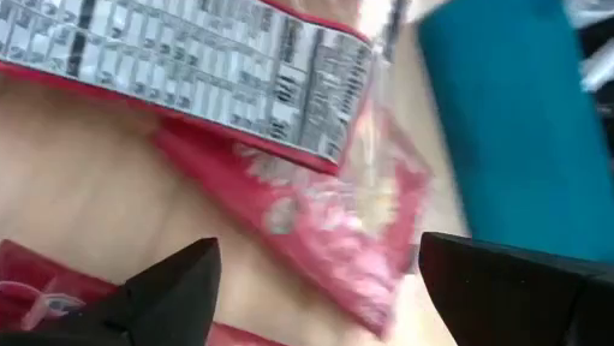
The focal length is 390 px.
Would the point at x=269, y=249 be more than 19 cm from the camera in this shot? True or false?
False
Find the distance between the point at x=215, y=249 and the camera.
Around 10.0 cm
How far does the camera sit from the point at x=162, y=155?
Around 12.3 cm
Out of the point at x=417, y=315 and the point at x=597, y=323, which is closer in?
The point at x=597, y=323
